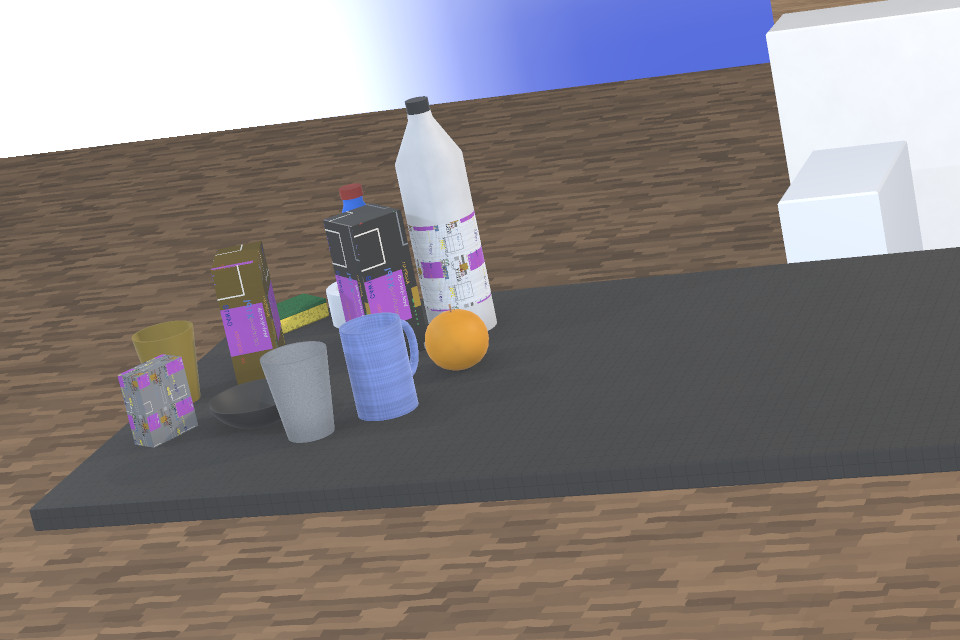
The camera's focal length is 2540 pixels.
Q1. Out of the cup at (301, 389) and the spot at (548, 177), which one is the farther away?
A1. The spot at (548, 177).

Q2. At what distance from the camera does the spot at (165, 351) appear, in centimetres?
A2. Approx. 321 centimetres.

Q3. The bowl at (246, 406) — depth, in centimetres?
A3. Approx. 315 centimetres.

